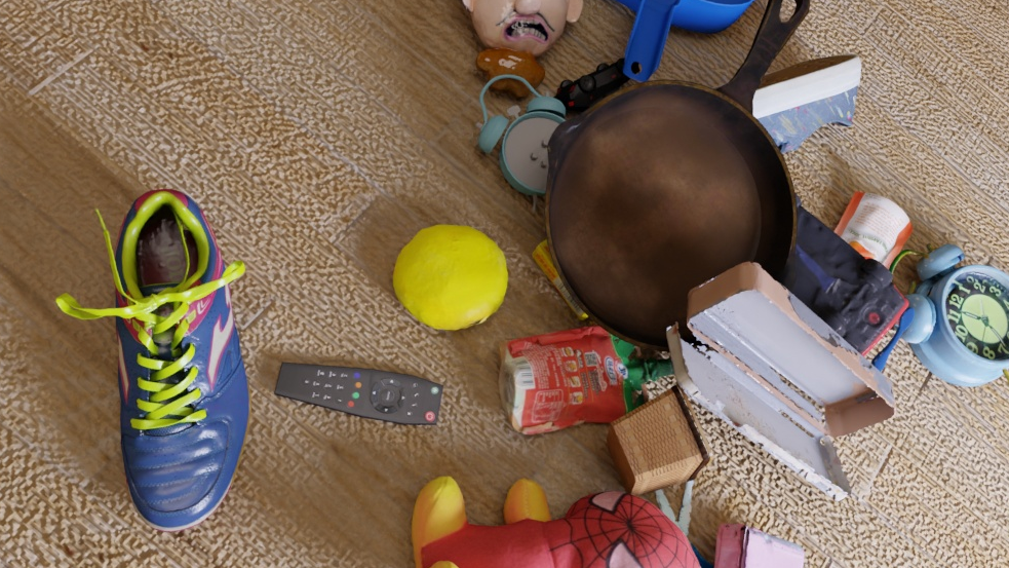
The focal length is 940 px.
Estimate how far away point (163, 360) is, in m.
0.620
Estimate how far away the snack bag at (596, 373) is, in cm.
78.9
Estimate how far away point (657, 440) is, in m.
0.717
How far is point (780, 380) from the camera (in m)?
0.726
